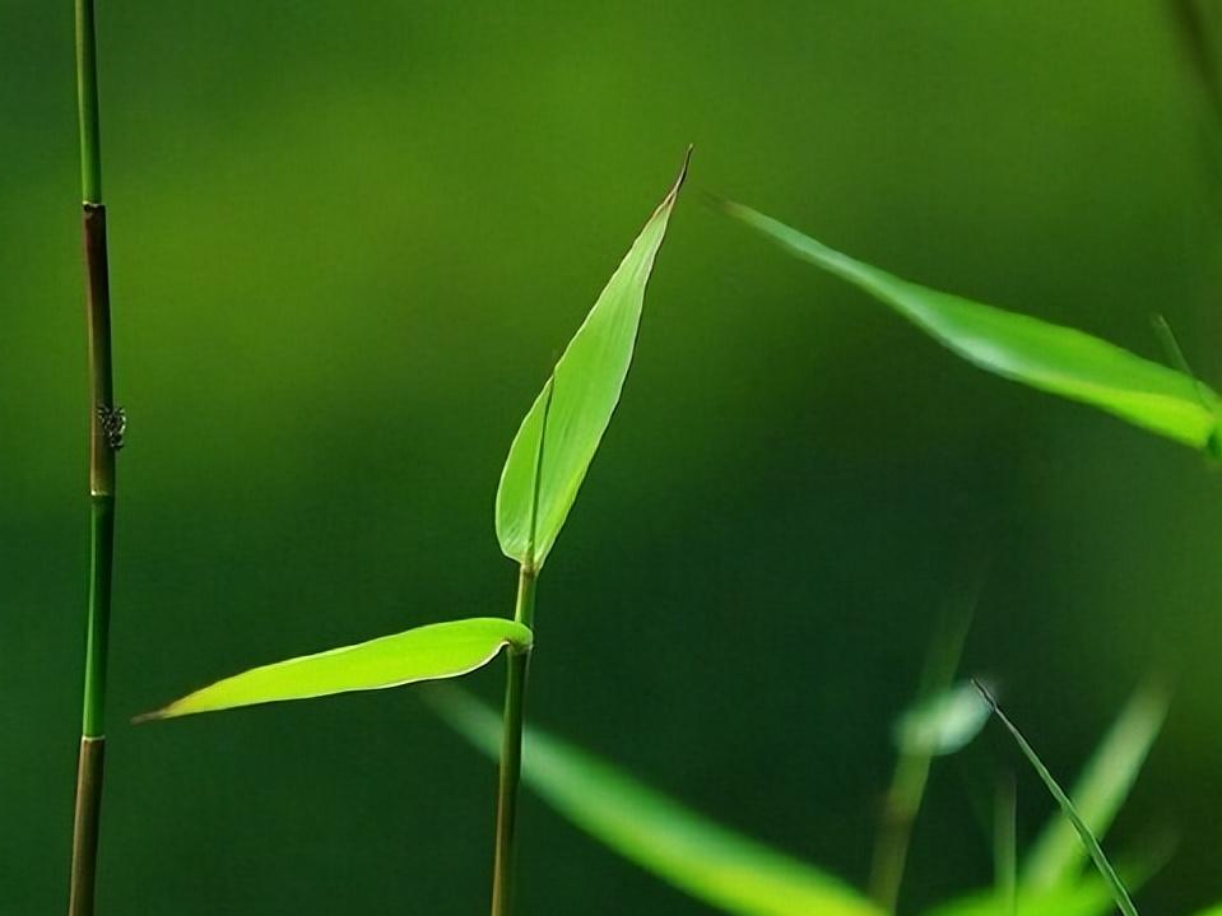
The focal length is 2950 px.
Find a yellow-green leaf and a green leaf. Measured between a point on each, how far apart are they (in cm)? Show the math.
Yellow-green leaf: pixel (576, 404), depth ≈ 54.5 cm
Green leaf: pixel (1025, 347), depth ≈ 59.9 cm
Difference across the image ≈ 9.1 cm
Depth difference = 59.9 − 54.5 = 5.4 cm
Straight-line distance = √(difference across the image² + depth difference²) = √(9.1² + 5.4²) = 10.6 cm
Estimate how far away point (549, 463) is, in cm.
54.7
